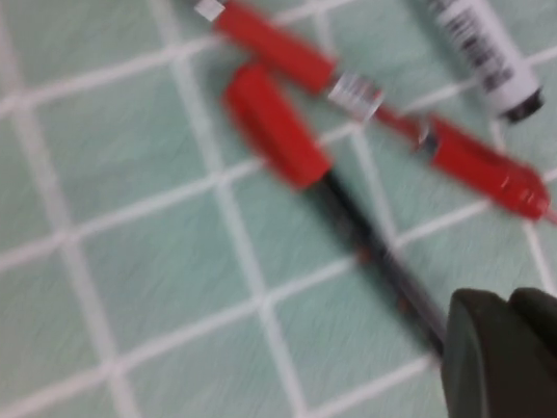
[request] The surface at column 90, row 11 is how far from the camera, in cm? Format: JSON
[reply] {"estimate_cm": 18.2}
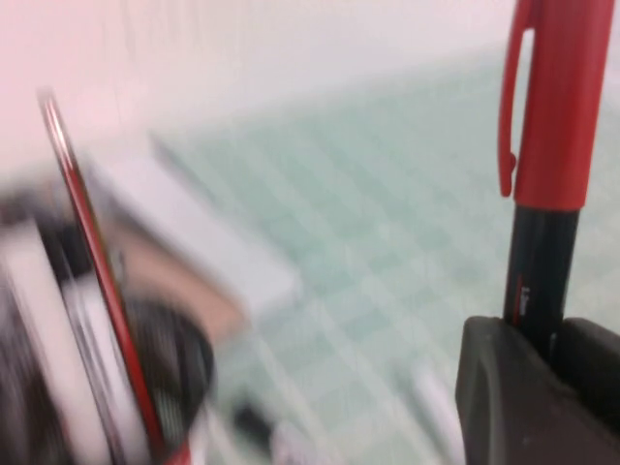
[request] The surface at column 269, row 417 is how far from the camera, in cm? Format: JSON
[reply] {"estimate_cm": 35.3}
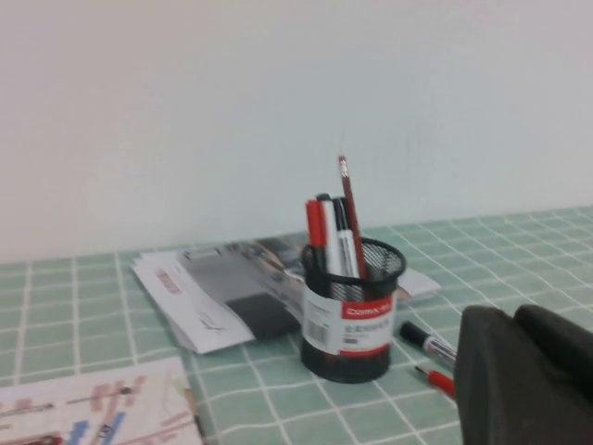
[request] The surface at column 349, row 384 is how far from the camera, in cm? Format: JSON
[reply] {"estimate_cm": 49.1}
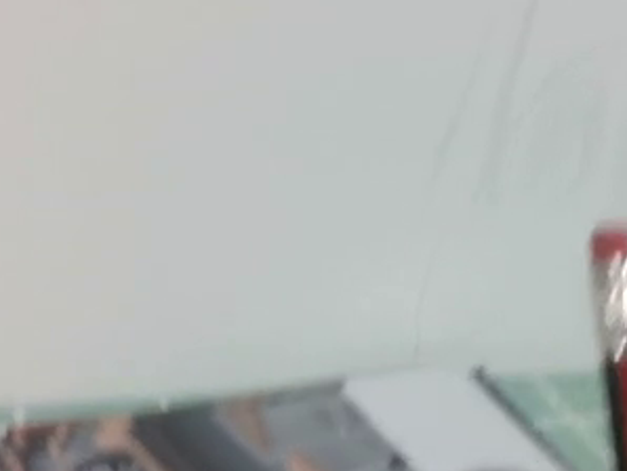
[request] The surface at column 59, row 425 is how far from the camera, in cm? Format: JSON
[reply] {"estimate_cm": 42.1}
